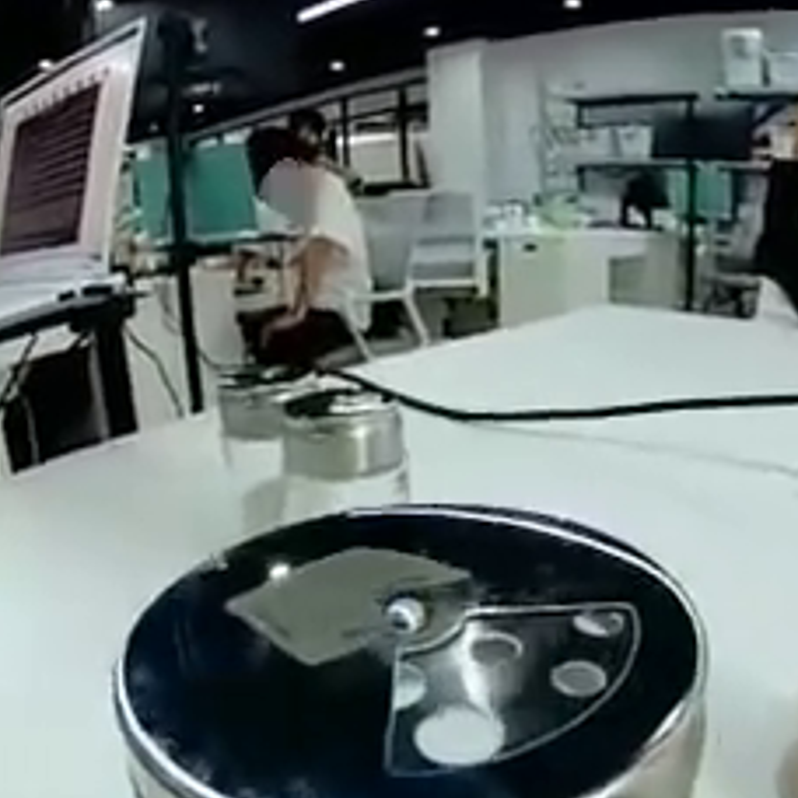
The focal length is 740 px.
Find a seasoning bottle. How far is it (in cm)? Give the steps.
Pixel: (341, 432)
Opposite edges: (285, 455), (404, 455)
Apparent size = 404 - 285 = 119 px
Actual size ≈ 4.1 cm
Depth = focal length * actual size / apparent size = 740 * 4.1 / 119 = 25.5 cm
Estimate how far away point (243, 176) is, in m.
1.681
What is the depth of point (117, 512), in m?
0.407
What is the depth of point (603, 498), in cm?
39.4
